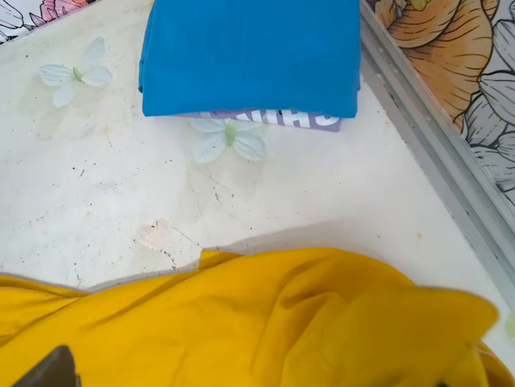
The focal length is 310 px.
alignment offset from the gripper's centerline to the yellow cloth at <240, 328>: Right 0.6 inches / down 6.1 inches
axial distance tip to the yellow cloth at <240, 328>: 5.5 inches
